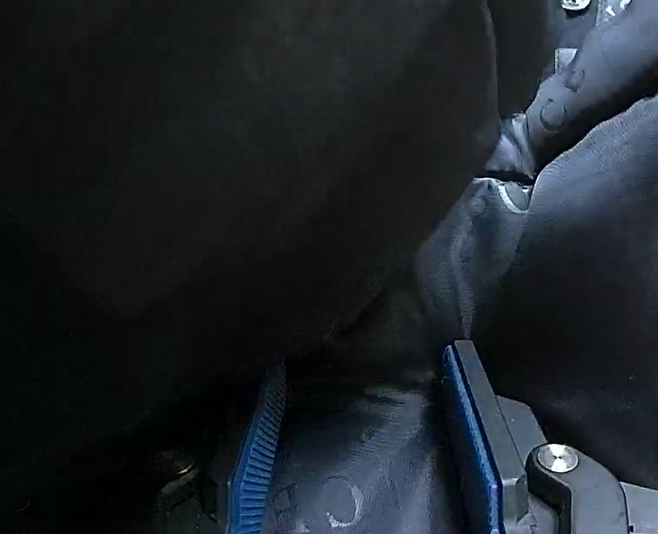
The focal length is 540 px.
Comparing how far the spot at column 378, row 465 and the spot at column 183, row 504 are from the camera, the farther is the spot at column 378, row 465.
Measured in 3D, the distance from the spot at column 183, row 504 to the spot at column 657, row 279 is 0.093 meters.
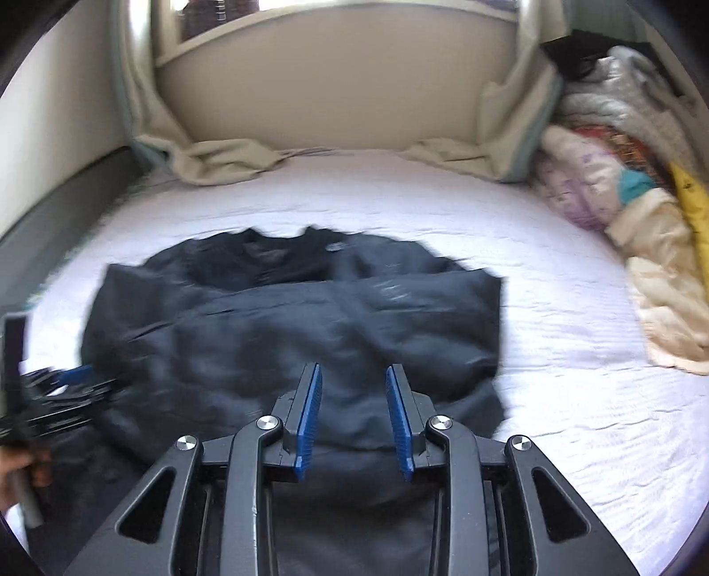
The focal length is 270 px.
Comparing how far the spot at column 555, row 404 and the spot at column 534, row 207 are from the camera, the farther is the spot at column 534, row 207.
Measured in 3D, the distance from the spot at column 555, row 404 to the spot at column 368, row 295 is 0.201 meters.
